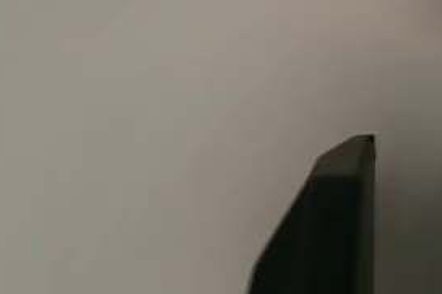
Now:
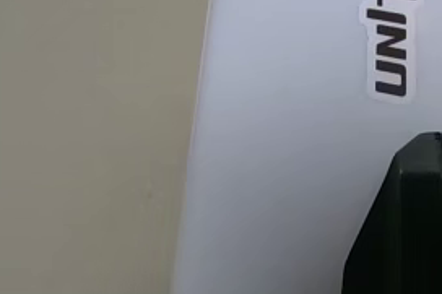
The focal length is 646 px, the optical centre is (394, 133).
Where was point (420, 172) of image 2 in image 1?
on the gripper
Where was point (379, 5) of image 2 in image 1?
out of view
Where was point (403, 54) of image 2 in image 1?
out of view
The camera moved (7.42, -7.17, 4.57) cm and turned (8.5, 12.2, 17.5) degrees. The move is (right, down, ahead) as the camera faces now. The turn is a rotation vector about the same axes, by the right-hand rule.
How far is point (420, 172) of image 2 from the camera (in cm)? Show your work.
Same point in image 1: it moves with the camera, so can't triangulate
Depth by eye ≈ 9.6 cm
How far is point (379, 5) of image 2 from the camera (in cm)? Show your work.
Same point in image 1: out of view, so can't triangulate
Depth by eye ≈ 13.8 cm
